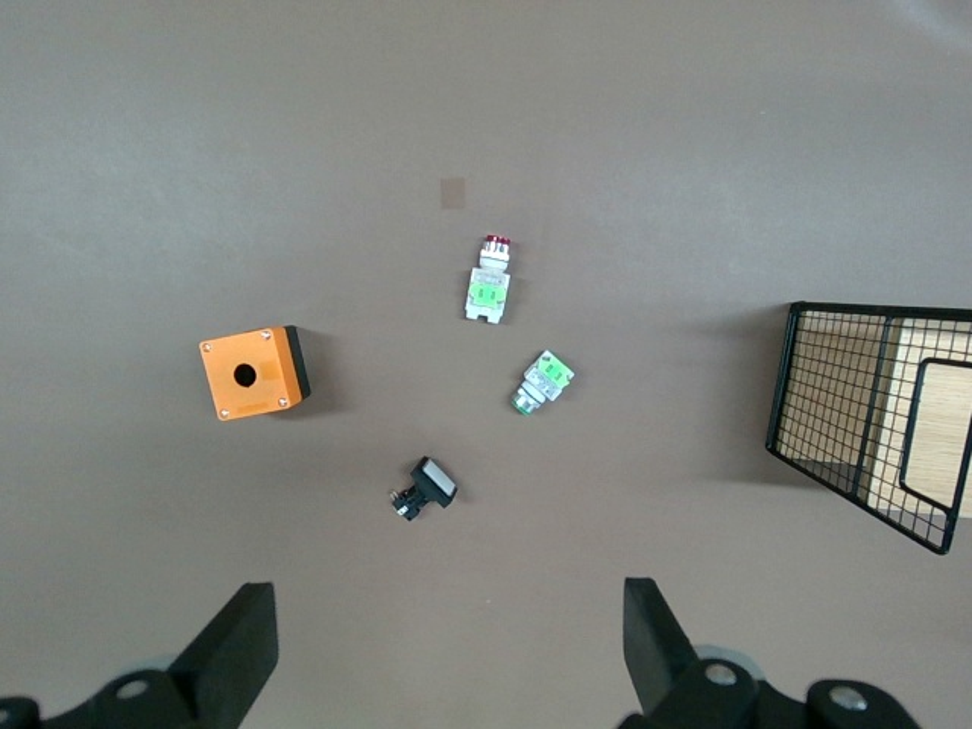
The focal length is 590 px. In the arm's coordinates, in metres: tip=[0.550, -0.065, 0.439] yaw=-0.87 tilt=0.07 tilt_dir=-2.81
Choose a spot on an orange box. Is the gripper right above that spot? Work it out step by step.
Orange box: pixel (254, 368)
Spot straight below the gripper: (491, 366)
Gap right in the image ≈ -0.219 m
Gap up in the image ≈ 0.011 m
Image right, in the arm's axes = (cos(yaw), sin(yaw)) = (cos(-0.87), sin(-0.87)) = (0.645, -0.764)
Image up, in the arm's axes = (-sin(yaw), cos(yaw)) = (0.764, 0.645)
Move = gap right × image right + gap up × image up = -0.219 × (0.645, -0.764) + 0.011 × (0.764, 0.645) = (-0.133, 0.174) m
New position = tip + move = (0.550, -0.065) + (-0.133, 0.174) = (0.417, 0.109) m
Length of the move = √((-0.133)² + 0.174²) = 0.219 m
Lined up (within 0.02 m)? 0.219 ≥ 0.02, so no
